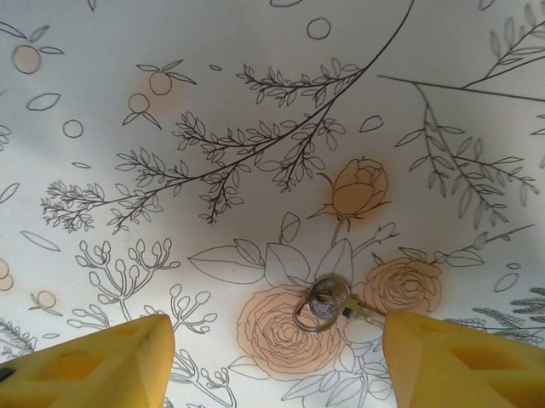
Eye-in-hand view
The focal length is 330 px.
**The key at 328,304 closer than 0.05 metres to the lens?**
nope

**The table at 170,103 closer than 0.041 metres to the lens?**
nope

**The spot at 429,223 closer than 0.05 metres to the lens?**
nope

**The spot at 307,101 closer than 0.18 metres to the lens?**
yep

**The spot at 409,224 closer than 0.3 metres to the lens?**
yep

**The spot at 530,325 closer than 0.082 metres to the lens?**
nope

